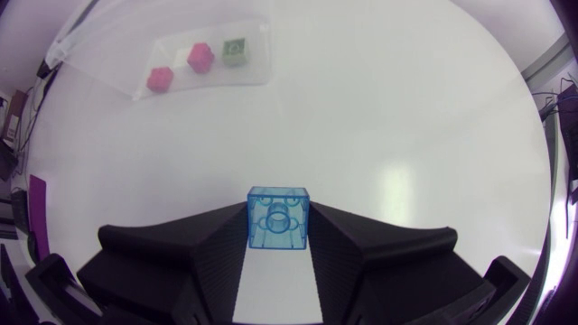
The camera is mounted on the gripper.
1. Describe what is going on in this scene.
A black gripper holds a see-through blue block above a white table. Farther back on the table is a clear container with two pinkish-red pieces and a pale green block in it. Some cables and other items can be seen around the edges of the table.
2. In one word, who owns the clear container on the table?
Unknown
3. the depth at the blue brick at (279, 218)? Give it in mm.
97 millimeters
4. what is distance of the point at (351, 69) to the camera
Give it in mm.
246 millimeters
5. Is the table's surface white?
Yes, it is white.
